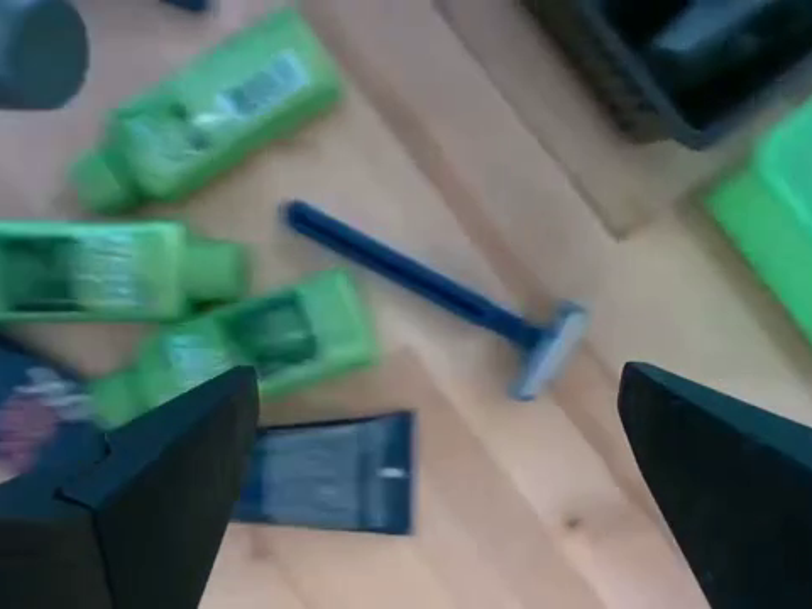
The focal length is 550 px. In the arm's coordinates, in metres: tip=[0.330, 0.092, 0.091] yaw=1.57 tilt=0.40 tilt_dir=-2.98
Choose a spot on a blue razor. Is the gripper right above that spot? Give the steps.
Blue razor: at (428, 290)
Where the gripper would land: (446, 362)
Offset right in the picture: about -0.007 m
Offset up in the picture: about 0.027 m
Picture right, in the arm's axes = (cos(yaw), sin(yaw)) = (cos(1.57), sin(1.57)) = (0.001, 1.000)
Picture up, in the arm's axes = (-sin(yaw), cos(yaw)) = (-1.000, 0.001)
Move = offset right * picture right + offset up * picture up = -0.007 * (0.001, 1.000) + 0.027 * (-1.000, 0.001) = (-0.027, -0.007) m
Target = tip + move = (0.330, 0.092) + (-0.027, -0.007) = (0.303, 0.085) m
Distance to move = sqrt((-0.027)^2 + (-0.007)^2) = 0.028 m
Lined up (within 0.02 m)? 0.028 >= 0.02, so no
